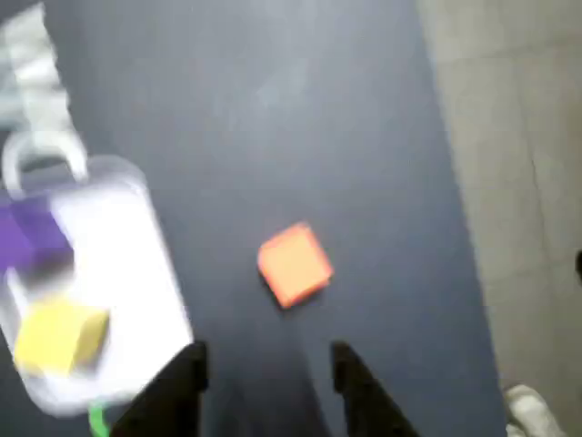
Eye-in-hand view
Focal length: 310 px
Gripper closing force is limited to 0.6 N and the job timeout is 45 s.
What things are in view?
Blocks, a white tray, a dark table, gripper fingers and a tiled floor
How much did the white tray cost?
The photo can't show what the tray cost.
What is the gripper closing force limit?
0.6 N
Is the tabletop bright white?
No, the tabletop is dark grey.
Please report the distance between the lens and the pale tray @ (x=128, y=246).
139 mm
